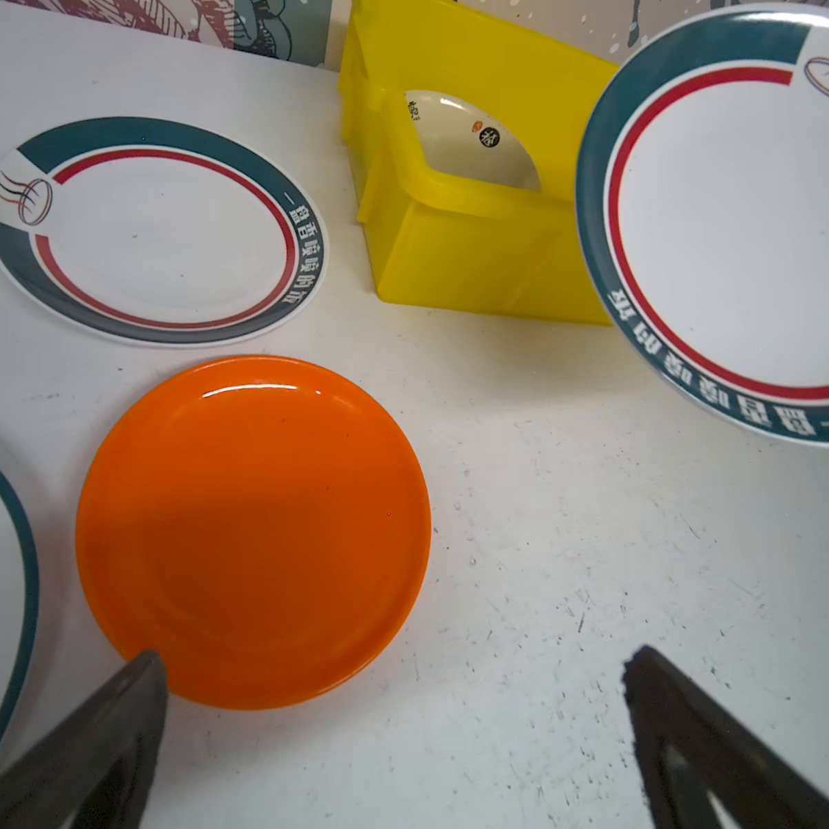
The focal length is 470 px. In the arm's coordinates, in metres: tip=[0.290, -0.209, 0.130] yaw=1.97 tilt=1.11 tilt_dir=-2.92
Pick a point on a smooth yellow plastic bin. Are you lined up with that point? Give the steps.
Smooth yellow plastic bin: at (473, 246)
Where the gripper would land if it went straight down: (288, 715)
Offset right in the picture ≈ 0.075 m
Offset up in the picture ≈ 0.228 m
Picture right, in the arm's axes = (cos(yaw), sin(yaw)) = (cos(1.97), sin(1.97)) = (-0.389, 0.921)
Picture up, in the arm's axes = (-sin(yaw), cos(yaw)) = (-0.921, -0.389)
Move = offset right × picture right + offset up × picture up = 0.075 × (-0.389, 0.921) + 0.228 × (-0.921, -0.389) = (-0.239, -0.020) m
Goal = tip + move = (0.290, -0.209) + (-0.239, -0.020) = (0.051, -0.229) m
Distance to move = √((-0.239)² + (-0.020)²) = 0.240 m
Lined up (within 0.02 m)? 0.240 ≥ 0.02, so no
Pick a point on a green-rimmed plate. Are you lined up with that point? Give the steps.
Green-rimmed plate: at (146, 226)
Where the gripper would land if it went straight down: (288, 715)
Offset right in the picture ≈ -0.115 m
Offset up in the picture ≈ 0.232 m
Picture right, in the arm's axes = (cos(yaw), sin(yaw)) = (cos(1.97), sin(1.97)) = (-0.389, 0.921)
Picture up, in the arm's axes = (-sin(yaw), cos(yaw)) = (-0.921, -0.389)
Move = offset right × picture right + offset up × picture up = -0.115 × (-0.389, 0.921) + 0.232 × (-0.921, -0.389) = (-0.169, -0.196) m
Goal = tip + move = (0.290, -0.209) + (-0.169, -0.196) = (0.121, -0.405) m
Distance to move = √((-0.169)² + (-0.196)²) = 0.259 m
Lined up (within 0.02 m)? 0.259 ≥ 0.02, so no
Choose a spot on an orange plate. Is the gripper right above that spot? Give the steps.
Orange plate: at (252, 530)
Where the gripper would land if it went straight down: (288, 715)
Offset right in the picture ≈ -0.026 m
Offset up in the picture ≈ 0.066 m
Picture right, in the arm's axes = (cos(yaw), sin(yaw)) = (cos(1.97), sin(1.97)) = (-0.389, 0.921)
Picture up, in the arm's axes = (-sin(yaw), cos(yaw)) = (-0.921, -0.389)
Move = offset right × picture right + offset up × picture up = -0.026 × (-0.389, 0.921) + 0.066 × (-0.921, -0.389) = (-0.051, -0.050) m
Goal = tip + move = (0.290, -0.209) + (-0.051, -0.050) = (0.239, -0.259) m
Distance to move = √((-0.051)² + (-0.050)²) = 0.071 m
Lined up (within 0.02 m)? 0.071 ≥ 0.02, so no
